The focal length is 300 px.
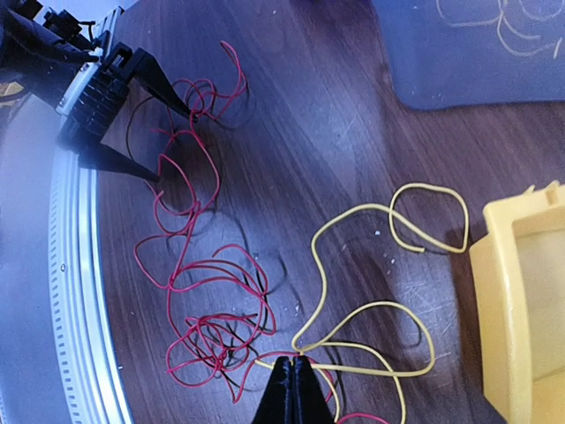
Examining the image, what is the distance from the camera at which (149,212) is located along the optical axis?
275 mm

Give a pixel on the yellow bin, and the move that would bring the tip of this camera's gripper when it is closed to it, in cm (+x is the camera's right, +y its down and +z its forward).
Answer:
[521, 300], offset (9.2, -1.8, -0.1)

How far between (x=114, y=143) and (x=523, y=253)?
434 mm

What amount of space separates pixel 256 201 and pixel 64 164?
360mm

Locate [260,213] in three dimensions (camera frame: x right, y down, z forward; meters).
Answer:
(-0.020, 0.003, 0.231)

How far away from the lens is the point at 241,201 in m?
0.240

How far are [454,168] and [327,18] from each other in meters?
0.206

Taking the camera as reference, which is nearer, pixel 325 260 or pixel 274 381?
pixel 274 381

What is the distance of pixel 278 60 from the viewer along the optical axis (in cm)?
27.4

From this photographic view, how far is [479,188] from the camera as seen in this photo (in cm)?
17.8

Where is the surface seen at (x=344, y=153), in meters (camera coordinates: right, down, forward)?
(0.044, -0.043, 0.221)

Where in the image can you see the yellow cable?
[378,304]

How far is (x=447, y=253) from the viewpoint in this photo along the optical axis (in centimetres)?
17.6

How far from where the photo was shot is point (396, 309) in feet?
0.583

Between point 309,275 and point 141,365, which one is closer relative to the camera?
point 309,275

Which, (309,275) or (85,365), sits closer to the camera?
(309,275)

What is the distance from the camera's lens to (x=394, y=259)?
0.188 m

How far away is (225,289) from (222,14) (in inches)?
13.59

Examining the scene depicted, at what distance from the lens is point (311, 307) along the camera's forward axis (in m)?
0.198
